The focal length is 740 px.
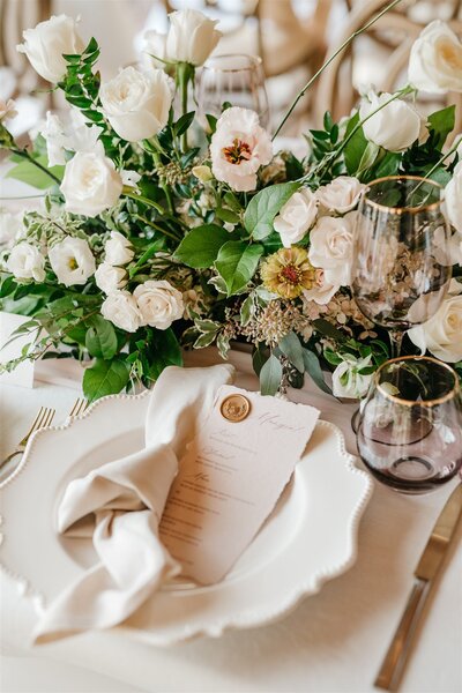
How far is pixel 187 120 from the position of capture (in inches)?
38.5

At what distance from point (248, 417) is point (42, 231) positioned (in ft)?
1.25

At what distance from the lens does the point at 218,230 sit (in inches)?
37.6

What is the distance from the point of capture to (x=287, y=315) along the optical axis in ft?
3.04

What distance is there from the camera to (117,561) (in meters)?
0.69

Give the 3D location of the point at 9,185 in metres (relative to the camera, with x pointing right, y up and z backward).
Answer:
(-0.44, 0.32, -1.48)

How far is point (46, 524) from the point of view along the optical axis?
29.6 inches

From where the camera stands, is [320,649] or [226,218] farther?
[226,218]

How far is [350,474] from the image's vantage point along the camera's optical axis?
0.81m

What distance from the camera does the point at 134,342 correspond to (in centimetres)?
102

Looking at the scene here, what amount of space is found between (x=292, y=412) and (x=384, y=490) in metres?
0.14

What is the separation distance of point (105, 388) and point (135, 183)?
29cm

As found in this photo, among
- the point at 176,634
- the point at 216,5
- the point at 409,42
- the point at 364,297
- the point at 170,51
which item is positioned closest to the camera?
the point at 176,634

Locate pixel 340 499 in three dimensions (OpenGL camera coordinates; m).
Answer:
(0.11, -0.16, -0.78)

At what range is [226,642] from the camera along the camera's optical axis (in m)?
0.67

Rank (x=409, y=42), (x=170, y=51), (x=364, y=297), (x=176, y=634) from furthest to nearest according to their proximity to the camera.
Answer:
(x=409, y=42) → (x=170, y=51) → (x=364, y=297) → (x=176, y=634)

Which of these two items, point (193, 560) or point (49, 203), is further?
point (49, 203)

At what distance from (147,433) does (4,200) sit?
69 centimetres

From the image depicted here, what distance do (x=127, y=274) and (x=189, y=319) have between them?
5.9 inches

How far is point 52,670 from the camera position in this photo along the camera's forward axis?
750 mm

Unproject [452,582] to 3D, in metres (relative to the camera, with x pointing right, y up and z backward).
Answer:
(0.22, -0.24, -0.74)

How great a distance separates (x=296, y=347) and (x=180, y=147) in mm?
345
